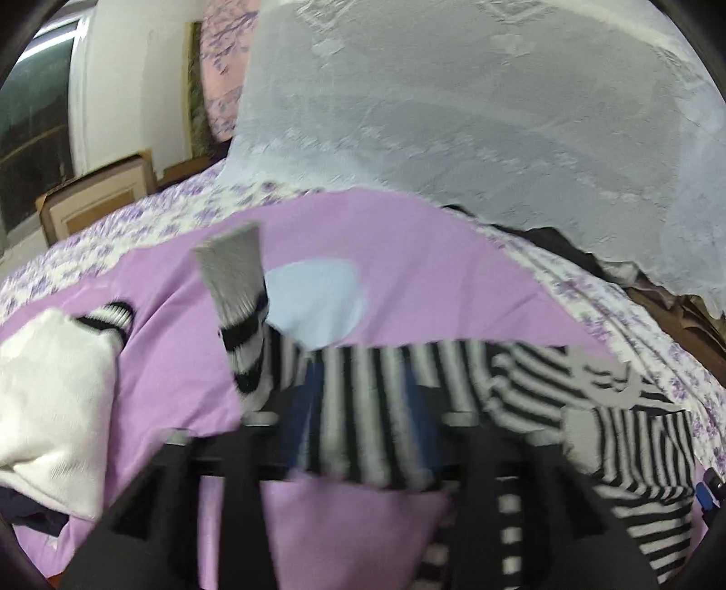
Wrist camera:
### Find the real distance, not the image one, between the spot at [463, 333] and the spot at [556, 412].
~14.4 cm

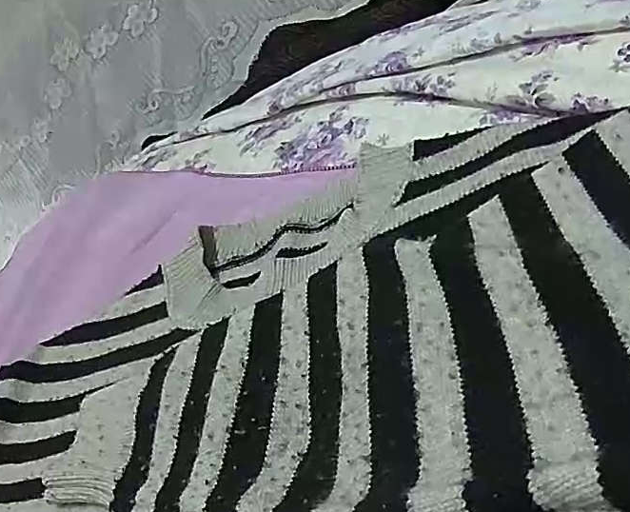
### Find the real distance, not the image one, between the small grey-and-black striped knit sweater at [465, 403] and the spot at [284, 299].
~11.7 cm

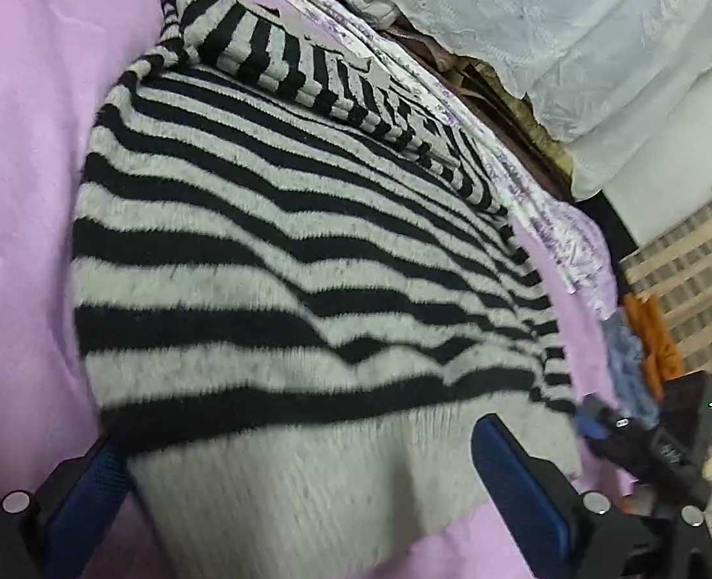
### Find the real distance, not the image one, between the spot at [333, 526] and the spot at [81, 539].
~7.7 cm

